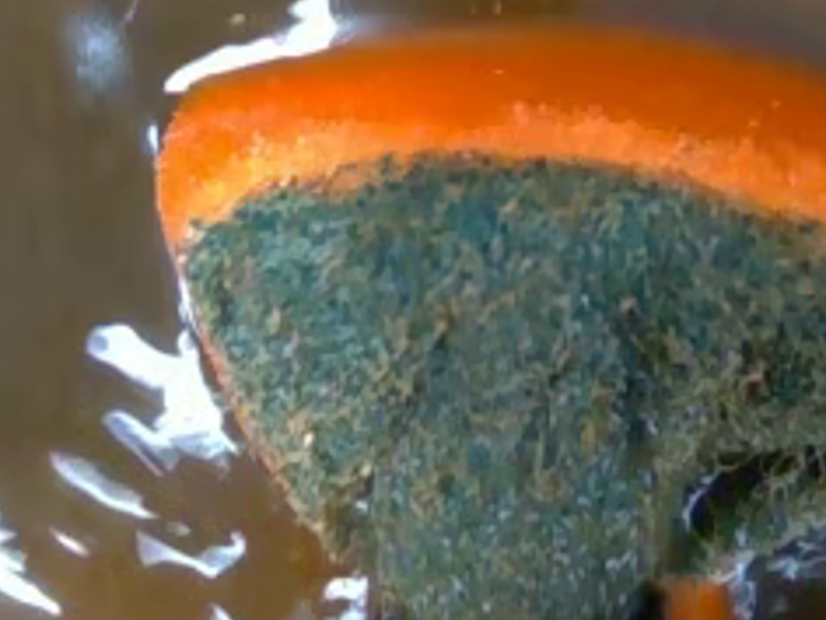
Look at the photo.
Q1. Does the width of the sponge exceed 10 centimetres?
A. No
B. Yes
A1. A. No

